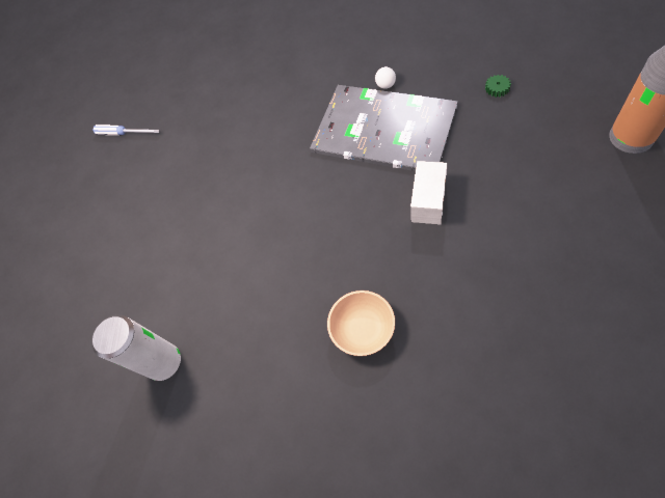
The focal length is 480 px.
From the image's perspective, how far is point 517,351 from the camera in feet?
1.995

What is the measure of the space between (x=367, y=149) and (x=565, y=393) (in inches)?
17.93

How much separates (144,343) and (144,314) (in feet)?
0.478

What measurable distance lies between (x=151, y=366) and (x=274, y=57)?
0.626 m

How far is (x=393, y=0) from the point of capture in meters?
0.952

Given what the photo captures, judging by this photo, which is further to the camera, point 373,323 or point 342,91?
point 342,91

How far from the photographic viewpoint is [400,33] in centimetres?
90.5

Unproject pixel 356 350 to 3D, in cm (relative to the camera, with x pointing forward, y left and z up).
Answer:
(62.9, -3.2, -13.4)

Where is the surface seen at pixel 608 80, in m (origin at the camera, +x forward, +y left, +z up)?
(0.778, -0.453, 0.277)

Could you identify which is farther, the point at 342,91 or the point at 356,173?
the point at 342,91

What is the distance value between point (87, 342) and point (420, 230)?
1.716 feet

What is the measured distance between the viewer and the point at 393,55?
0.882m

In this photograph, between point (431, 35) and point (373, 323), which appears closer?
point (373, 323)

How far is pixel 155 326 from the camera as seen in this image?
708 millimetres

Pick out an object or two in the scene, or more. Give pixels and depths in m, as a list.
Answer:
- ball (386, 78): 0.819 m
- bowl (361, 323): 0.654 m
- can (135, 348): 0.568 m
- screwdriver (118, 130): 0.886 m

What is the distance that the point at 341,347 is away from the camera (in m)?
0.621

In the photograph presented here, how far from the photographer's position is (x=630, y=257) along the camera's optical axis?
0.639 metres

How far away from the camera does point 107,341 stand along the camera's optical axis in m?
0.558
